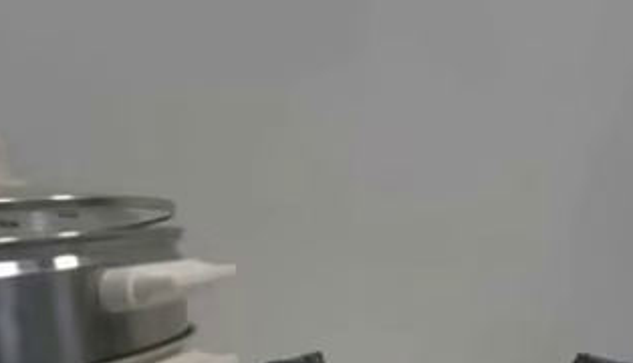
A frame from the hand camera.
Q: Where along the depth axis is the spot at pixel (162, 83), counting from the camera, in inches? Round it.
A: 30in
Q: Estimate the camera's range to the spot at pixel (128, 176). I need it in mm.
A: 755mm
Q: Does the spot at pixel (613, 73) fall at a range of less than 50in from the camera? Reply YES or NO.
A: YES
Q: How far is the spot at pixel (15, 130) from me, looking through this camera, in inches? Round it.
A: 30in
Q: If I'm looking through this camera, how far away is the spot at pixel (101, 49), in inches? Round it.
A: 30in
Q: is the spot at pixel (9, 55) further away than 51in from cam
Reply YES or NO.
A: NO
